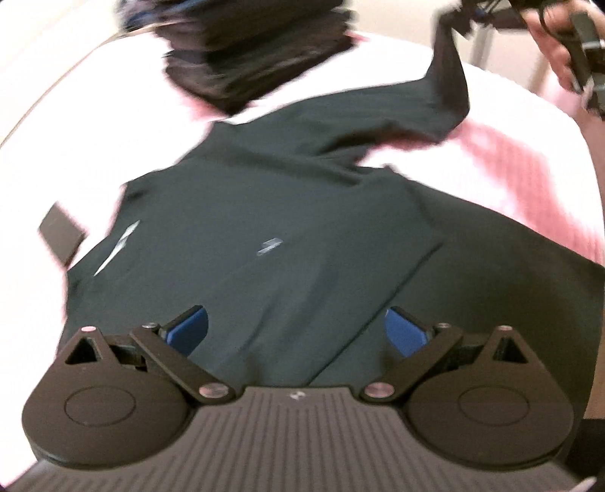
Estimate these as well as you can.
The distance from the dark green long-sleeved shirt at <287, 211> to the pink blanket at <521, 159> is 32.2 centimetres.
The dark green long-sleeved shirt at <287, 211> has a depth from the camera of 27.6 centimetres.
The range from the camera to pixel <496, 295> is 20.6 centimetres.
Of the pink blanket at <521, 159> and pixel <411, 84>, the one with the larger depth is pixel <411, 84>.
